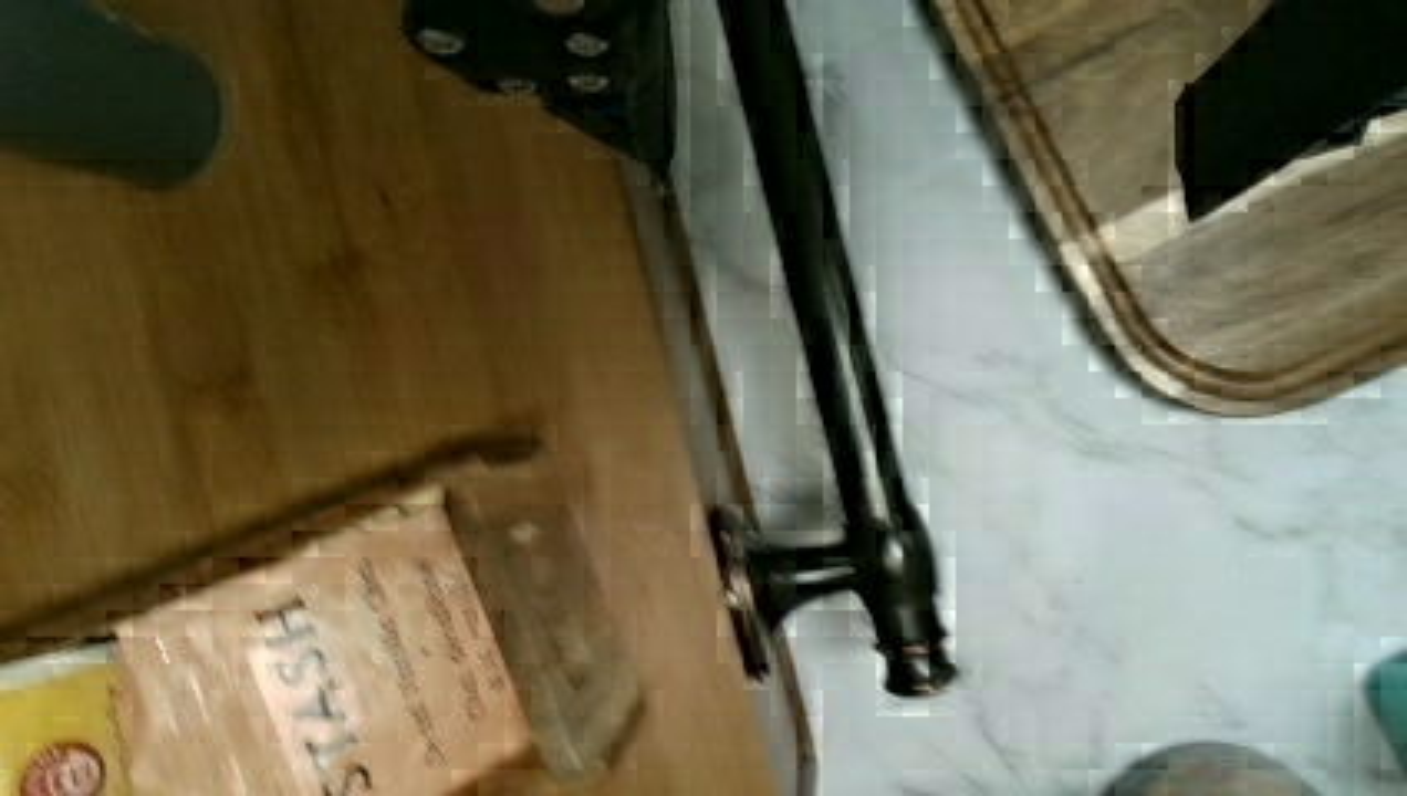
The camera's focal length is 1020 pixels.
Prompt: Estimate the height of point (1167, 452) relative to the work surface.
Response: It's 0.0 centimetres up.

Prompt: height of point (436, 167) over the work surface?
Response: Its height is 12.9 centimetres.

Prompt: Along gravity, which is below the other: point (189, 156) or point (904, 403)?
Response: It's point (904, 403).

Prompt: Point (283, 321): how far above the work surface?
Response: It's 12.9 centimetres up.

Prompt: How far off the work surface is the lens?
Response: The camera is at 40.4 centimetres.

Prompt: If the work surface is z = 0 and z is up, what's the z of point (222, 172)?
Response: Its height is 12.9 centimetres.

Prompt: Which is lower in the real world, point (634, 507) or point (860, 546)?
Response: Point (860, 546) is lower.

